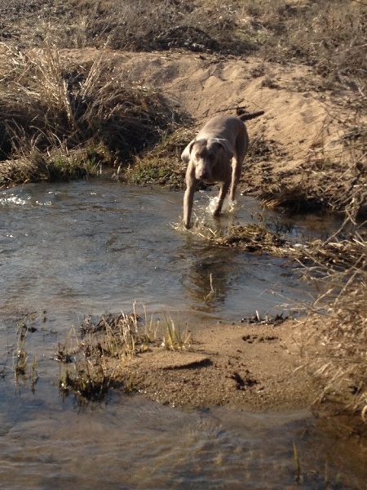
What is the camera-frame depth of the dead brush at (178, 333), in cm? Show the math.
Edge pixels: (169, 316), (169, 350)
Actual size across the view: about 23.2 cm
Size in pixels = 350 - 316 = 34 px
Focal length: about 760 px
Depth = focal length * actual size / size in pixels = 760 * 23.2 / 34 = 518.6 cm
